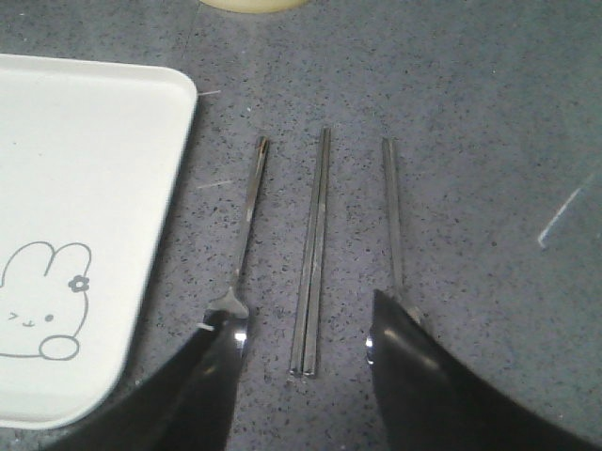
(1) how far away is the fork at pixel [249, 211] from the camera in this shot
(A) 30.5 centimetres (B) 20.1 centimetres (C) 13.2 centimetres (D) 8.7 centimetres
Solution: A
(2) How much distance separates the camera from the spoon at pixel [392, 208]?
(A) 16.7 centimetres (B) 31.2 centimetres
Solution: B
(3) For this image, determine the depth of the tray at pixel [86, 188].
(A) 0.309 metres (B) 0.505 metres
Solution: A
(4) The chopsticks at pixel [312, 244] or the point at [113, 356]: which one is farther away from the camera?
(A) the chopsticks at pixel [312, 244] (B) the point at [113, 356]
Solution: A
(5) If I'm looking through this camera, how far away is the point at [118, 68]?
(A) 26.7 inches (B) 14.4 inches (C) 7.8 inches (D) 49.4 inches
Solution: B
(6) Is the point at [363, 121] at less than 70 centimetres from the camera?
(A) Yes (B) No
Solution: A
